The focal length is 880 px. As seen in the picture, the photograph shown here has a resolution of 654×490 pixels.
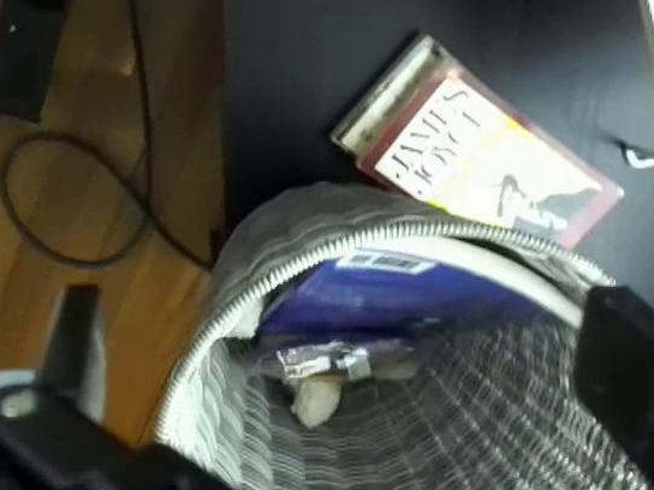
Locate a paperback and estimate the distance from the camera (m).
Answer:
(485, 157), 0.678 m

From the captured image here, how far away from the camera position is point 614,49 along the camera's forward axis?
2.351 ft

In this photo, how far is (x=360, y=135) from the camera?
69.7cm

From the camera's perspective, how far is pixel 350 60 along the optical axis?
69.4 cm

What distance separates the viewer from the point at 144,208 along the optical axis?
1.190m

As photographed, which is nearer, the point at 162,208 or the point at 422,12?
the point at 422,12

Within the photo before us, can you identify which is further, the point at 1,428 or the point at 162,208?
the point at 162,208

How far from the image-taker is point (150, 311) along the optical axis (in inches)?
48.63

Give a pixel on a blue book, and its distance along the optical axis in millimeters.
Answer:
(357, 296), 605 millimeters

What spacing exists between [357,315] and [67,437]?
557mm

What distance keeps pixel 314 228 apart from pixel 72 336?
0.382 meters

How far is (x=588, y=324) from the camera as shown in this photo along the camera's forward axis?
0.547 ft

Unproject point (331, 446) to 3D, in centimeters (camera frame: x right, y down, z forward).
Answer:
(0.1, 16.0, 71.5)

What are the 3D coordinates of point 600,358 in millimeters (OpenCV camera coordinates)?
(46, 19, 162)

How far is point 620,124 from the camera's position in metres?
0.734

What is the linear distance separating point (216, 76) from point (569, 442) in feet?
2.393

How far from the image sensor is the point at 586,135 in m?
0.732

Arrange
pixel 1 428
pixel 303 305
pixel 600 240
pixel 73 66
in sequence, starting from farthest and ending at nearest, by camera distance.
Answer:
pixel 73 66 > pixel 600 240 > pixel 303 305 > pixel 1 428

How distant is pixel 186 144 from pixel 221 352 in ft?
1.753
